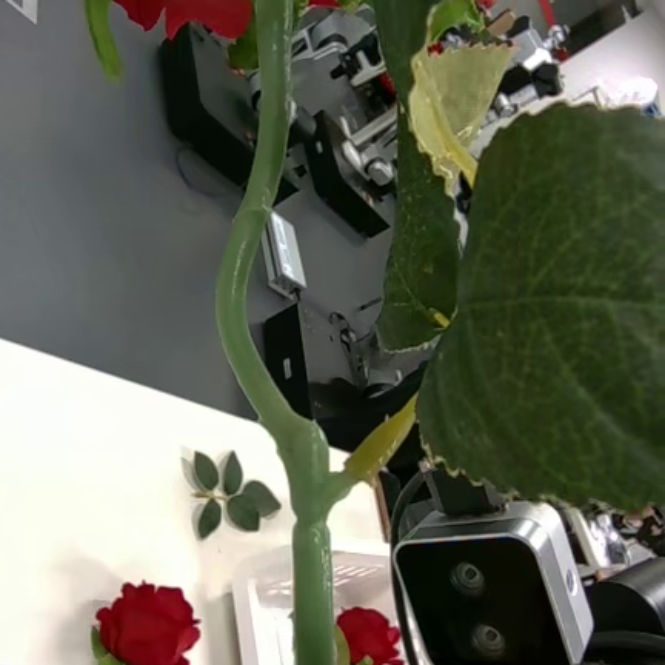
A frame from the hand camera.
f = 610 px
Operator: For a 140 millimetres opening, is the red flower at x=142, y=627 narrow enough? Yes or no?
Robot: yes
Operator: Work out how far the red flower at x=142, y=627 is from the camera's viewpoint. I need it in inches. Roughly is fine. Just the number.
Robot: 18
